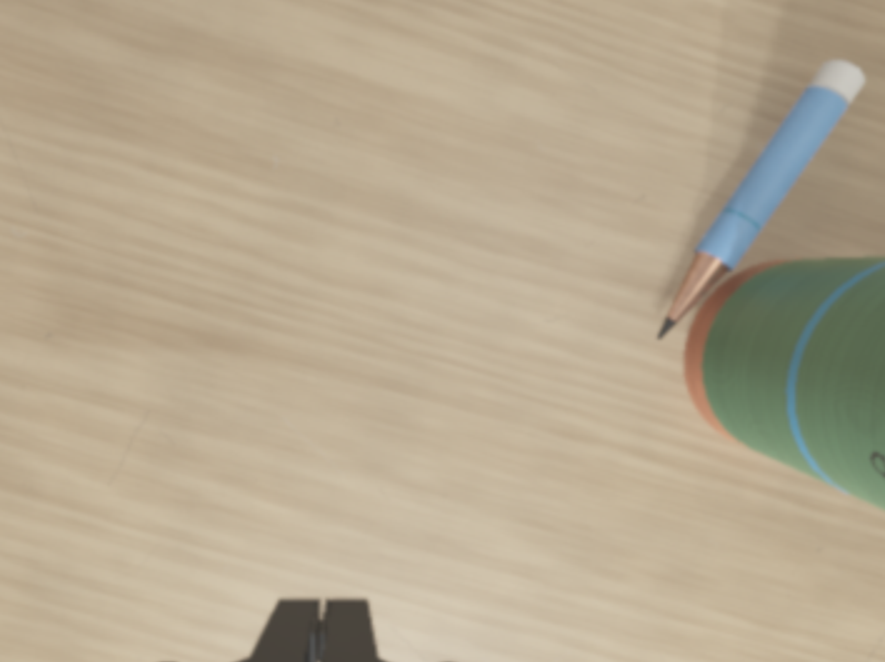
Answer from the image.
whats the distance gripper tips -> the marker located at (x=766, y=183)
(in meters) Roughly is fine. 0.20m.
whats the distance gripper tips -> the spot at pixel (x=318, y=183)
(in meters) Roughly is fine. 0.16m.
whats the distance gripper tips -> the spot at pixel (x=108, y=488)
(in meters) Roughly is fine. 0.15m.
